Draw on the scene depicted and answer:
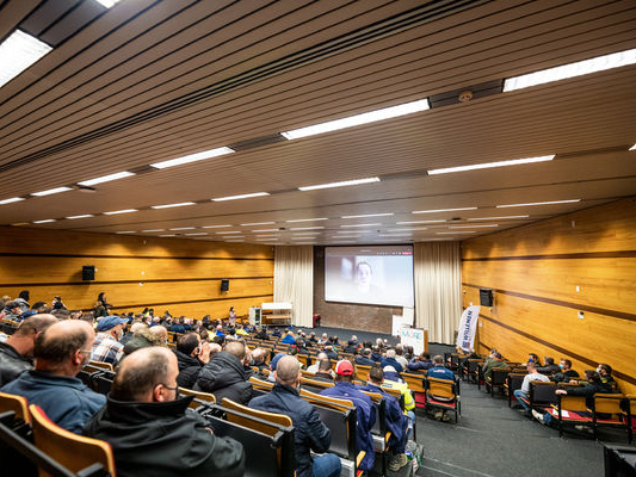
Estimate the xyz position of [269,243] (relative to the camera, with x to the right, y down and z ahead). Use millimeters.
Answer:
(-2984, 323, 17982)

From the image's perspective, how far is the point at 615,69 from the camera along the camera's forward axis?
6.76 ft

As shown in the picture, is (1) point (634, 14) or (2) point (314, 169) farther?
(2) point (314, 169)

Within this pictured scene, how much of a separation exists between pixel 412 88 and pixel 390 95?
0.17 meters

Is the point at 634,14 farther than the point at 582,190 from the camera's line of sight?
No

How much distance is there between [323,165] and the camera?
396 centimetres

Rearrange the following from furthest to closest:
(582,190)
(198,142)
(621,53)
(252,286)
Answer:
(252,286) > (582,190) > (198,142) > (621,53)

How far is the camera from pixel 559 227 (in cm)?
767

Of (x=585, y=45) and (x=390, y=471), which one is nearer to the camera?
(x=585, y=45)

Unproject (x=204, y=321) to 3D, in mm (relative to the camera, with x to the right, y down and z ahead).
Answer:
(-4468, 3258, 11611)

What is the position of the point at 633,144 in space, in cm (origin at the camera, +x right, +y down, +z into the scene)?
(342, -102, 332)

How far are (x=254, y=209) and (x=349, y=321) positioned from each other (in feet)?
39.5

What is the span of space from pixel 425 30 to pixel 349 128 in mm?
1253

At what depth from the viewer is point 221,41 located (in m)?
1.80

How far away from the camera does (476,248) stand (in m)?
13.0

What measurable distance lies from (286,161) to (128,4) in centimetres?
239

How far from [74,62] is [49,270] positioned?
12199 millimetres

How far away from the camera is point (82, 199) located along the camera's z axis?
614 centimetres

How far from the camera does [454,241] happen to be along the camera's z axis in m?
14.9

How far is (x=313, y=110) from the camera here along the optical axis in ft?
8.51

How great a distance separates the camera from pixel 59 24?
1.68 meters

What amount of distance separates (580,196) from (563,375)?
3.61 m

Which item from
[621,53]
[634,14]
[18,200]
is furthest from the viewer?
[18,200]
